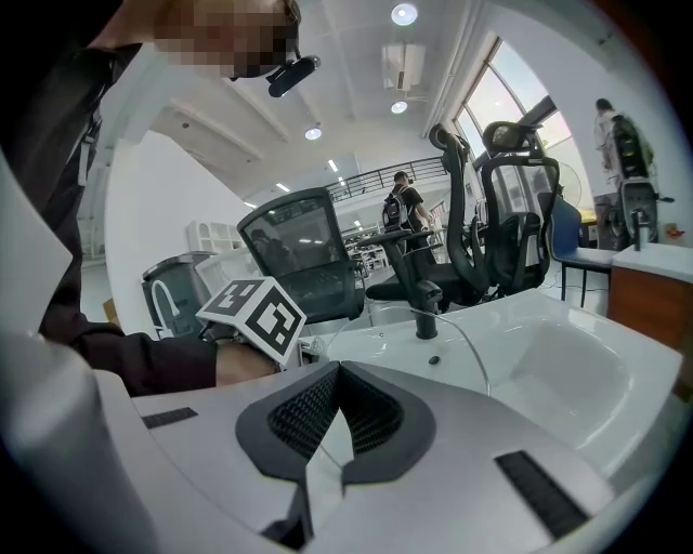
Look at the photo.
between the point at (432,314) and the point at (358,215) which is further from camera point at (358,215)
Where along the depth axis is the point at (416,355), counting from the camera, in mm? 283
camera to the point at (328,269) distance pls
(in mm) 770
